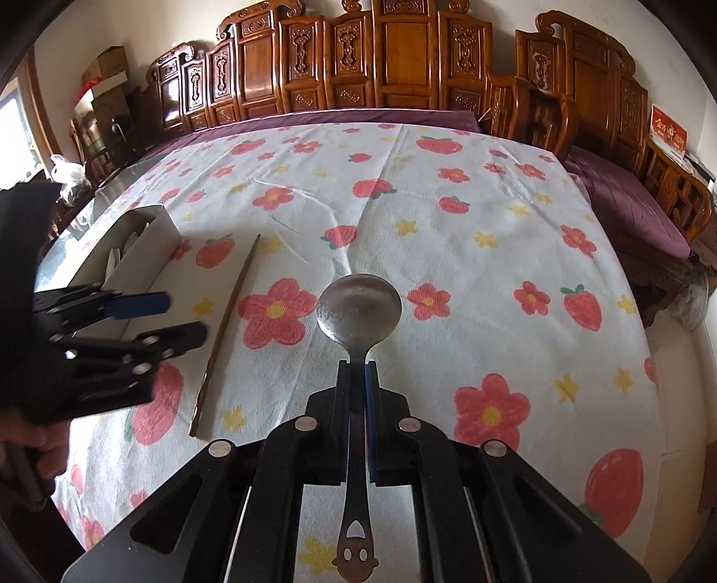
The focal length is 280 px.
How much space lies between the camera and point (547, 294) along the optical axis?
8.01 inches

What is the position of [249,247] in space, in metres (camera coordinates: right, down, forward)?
(-0.113, -0.058, 0.270)

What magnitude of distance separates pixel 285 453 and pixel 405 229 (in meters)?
0.238

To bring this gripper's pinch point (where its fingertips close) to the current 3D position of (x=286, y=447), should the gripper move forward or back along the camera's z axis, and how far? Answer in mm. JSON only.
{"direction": "back", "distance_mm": 62}

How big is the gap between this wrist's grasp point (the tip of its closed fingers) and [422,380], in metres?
0.063

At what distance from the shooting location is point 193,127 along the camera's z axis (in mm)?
1171

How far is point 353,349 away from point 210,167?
51.2cm

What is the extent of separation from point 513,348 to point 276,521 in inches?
7.49

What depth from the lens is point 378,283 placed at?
0.144m

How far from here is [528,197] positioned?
293 mm

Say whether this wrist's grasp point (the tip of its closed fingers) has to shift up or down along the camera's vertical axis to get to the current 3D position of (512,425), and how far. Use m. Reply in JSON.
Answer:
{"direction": "down", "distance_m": 0.043}

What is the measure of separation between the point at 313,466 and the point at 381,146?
452 mm

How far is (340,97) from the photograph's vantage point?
95.1 centimetres

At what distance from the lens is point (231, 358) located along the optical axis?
0.194 meters

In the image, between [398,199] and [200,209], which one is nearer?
[398,199]

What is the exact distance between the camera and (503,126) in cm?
55.4

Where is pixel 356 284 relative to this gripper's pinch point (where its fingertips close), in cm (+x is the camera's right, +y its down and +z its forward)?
(-0.1, -4.6, 1.3)

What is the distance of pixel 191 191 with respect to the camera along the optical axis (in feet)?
1.261

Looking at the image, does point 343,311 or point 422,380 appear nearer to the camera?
point 343,311

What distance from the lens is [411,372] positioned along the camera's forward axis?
178mm

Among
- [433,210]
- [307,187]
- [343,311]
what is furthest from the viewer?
[307,187]

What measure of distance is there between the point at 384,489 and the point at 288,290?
0.169 meters

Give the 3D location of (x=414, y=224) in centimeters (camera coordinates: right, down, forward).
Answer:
(5.9, -8.0, 26.8)

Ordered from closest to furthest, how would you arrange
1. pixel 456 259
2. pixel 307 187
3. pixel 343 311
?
pixel 343 311
pixel 456 259
pixel 307 187

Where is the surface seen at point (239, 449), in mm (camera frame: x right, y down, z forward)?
(-35, 44, 68)

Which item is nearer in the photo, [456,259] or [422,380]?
[422,380]

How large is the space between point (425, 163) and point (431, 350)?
0.288 m
